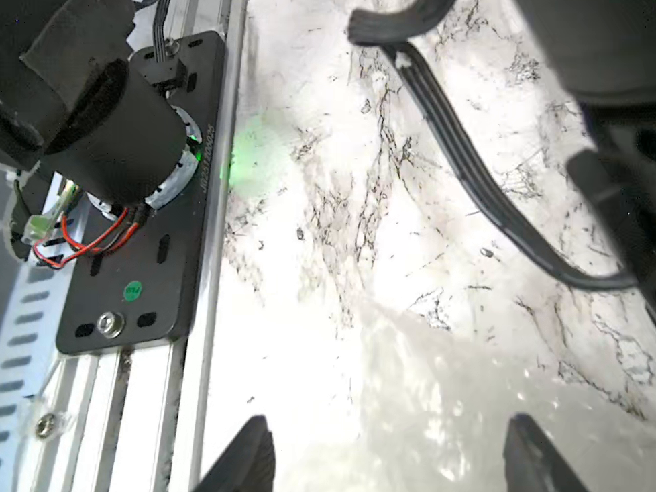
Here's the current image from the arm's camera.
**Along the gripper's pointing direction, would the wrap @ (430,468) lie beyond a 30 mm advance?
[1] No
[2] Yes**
[2]

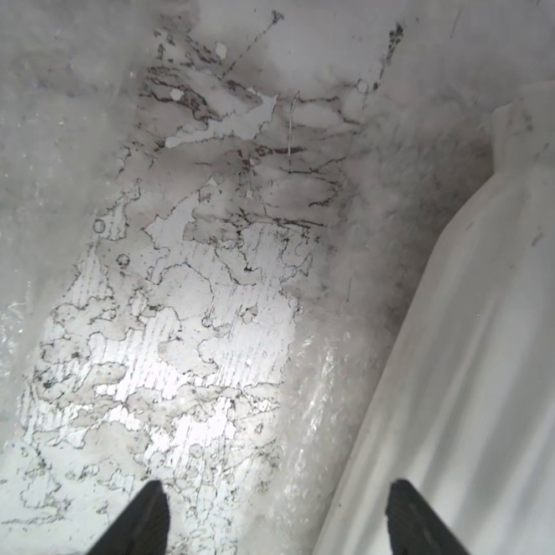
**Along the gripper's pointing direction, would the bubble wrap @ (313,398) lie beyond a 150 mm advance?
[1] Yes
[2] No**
[2]

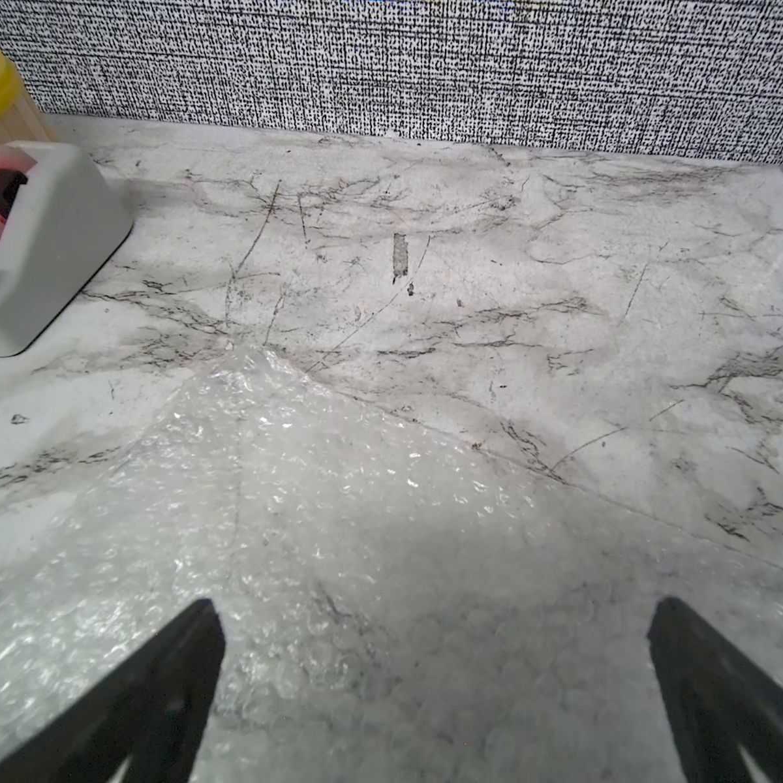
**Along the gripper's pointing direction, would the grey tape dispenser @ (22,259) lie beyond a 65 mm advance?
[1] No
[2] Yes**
[2]

